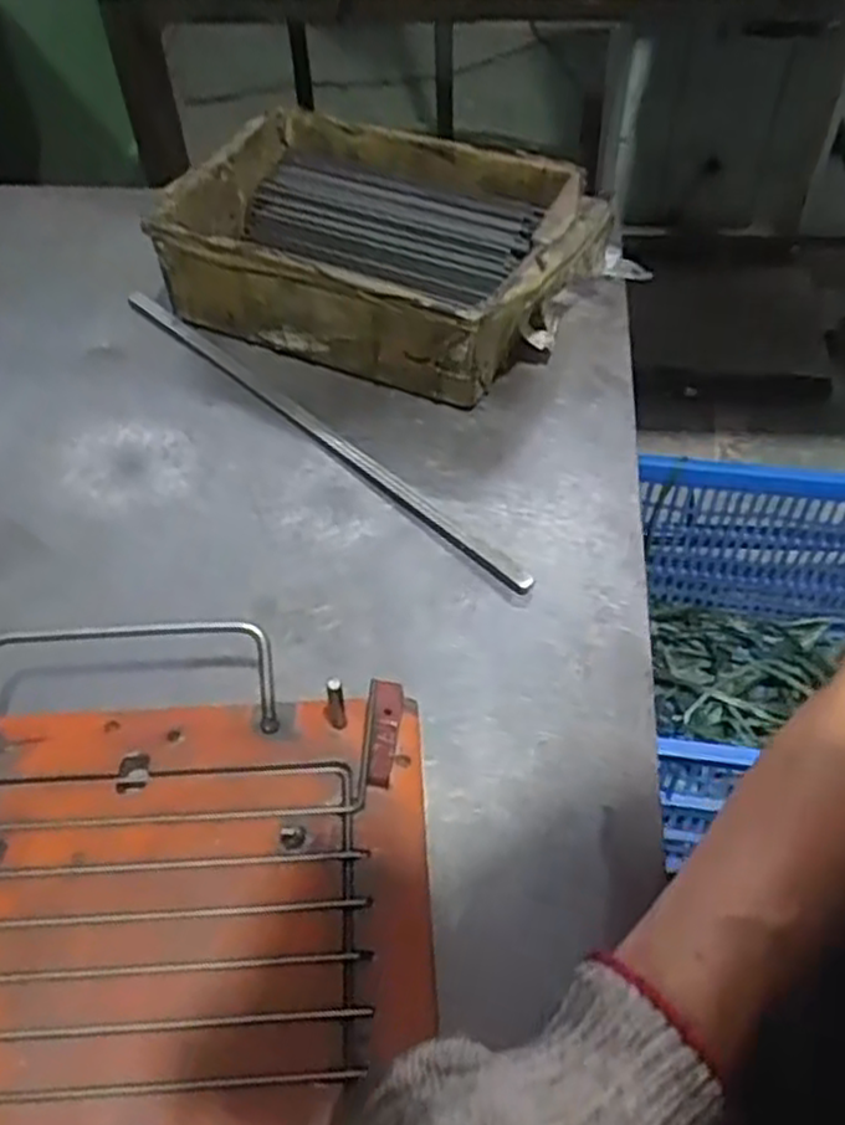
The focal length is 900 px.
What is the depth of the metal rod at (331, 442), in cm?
55.1
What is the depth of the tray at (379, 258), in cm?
59.8
